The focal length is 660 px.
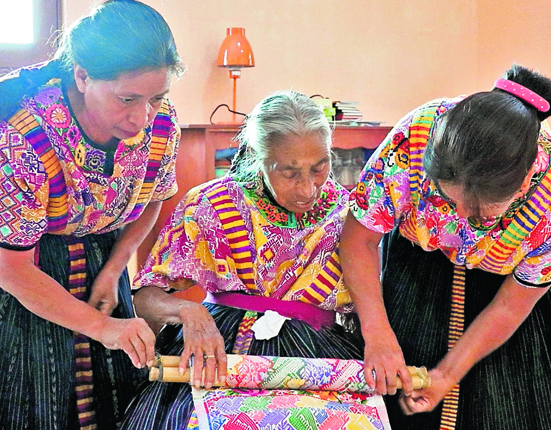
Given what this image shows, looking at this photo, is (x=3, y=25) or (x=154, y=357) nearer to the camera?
(x=154, y=357)

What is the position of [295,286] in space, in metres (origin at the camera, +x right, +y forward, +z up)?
(0.05, 1.71, -0.19)

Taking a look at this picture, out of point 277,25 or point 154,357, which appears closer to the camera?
point 154,357

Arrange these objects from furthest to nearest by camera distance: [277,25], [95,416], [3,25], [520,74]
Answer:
1. [277,25]
2. [3,25]
3. [95,416]
4. [520,74]

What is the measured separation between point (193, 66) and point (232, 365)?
109 inches

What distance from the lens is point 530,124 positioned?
1244 millimetres

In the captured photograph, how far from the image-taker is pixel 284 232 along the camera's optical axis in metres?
1.71

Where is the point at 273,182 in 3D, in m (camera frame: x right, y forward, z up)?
(-0.01, 1.69, 0.08)

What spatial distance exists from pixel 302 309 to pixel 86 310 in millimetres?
545

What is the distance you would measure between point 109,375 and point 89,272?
0.87 feet

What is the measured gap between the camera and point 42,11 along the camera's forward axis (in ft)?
11.1

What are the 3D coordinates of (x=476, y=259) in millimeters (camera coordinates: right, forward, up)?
(474, 1564, -106)

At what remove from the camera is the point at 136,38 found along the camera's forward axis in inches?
52.5

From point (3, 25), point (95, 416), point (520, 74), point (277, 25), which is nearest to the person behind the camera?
point (520, 74)

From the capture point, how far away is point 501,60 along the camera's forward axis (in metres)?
4.60

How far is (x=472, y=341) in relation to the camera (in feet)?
5.18

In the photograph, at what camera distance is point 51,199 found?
1451 millimetres

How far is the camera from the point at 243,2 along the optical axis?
4.02 m

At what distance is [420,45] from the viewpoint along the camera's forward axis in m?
4.65

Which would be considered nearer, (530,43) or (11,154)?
(11,154)

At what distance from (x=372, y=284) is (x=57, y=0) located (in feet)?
8.42

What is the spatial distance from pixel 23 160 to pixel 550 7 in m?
3.73

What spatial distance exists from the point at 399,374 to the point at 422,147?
52cm
